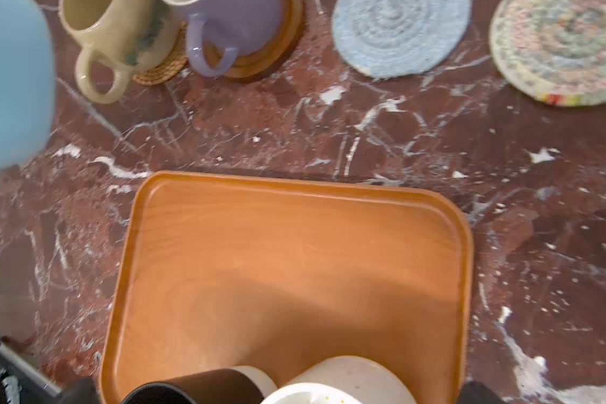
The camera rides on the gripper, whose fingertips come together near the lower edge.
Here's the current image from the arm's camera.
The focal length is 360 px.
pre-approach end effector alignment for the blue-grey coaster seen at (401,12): right by 11 cm, up by 8 cm
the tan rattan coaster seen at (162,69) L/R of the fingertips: left
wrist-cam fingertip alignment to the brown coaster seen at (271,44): right by 1 cm, up by 5 cm
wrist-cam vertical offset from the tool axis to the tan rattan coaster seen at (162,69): up by 2 cm
